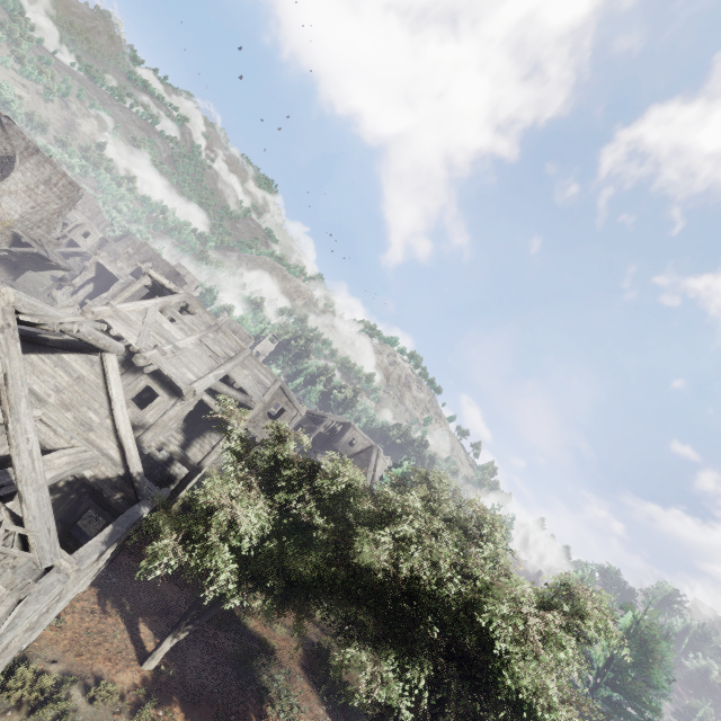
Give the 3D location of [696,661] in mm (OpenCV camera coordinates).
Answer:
(60808, 54493, 65188)

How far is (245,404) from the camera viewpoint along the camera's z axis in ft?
59.8

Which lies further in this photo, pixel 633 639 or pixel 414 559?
pixel 633 639

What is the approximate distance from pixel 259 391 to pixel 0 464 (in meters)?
9.87

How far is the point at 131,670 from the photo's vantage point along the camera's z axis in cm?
966

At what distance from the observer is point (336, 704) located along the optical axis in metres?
13.0

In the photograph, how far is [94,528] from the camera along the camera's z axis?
14.8 meters

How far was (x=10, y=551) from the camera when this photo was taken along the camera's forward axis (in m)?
5.91

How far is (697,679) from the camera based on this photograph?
6291 centimetres

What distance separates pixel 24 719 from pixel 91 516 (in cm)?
924

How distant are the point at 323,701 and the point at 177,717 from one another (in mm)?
6089

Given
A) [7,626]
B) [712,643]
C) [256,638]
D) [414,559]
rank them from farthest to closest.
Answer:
1. [712,643]
2. [256,638]
3. [414,559]
4. [7,626]

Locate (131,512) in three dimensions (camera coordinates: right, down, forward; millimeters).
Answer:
(-6474, 4279, 10180)

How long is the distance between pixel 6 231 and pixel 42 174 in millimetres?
4520

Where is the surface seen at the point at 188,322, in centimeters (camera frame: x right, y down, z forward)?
(-878, -193, 1842)

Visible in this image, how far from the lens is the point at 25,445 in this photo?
7.00 m

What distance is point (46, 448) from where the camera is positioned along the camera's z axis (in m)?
10.9

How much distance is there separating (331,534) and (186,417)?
44.4ft

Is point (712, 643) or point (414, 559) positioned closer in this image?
point (414, 559)

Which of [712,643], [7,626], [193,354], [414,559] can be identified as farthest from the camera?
[712,643]

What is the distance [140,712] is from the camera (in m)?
8.66

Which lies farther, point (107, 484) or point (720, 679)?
point (720, 679)

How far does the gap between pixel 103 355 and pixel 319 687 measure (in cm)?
1443
